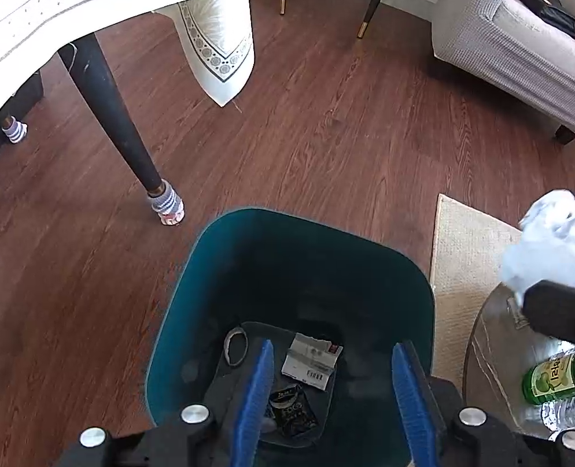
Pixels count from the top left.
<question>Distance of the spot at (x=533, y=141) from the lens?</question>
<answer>The spot at (x=533, y=141) lies at roughly 38.1 inches from the camera.</answer>
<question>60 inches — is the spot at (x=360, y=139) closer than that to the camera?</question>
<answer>Yes</answer>
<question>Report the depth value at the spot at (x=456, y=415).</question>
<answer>The camera sees the spot at (x=456, y=415) at a depth of 2.7 inches.</answer>
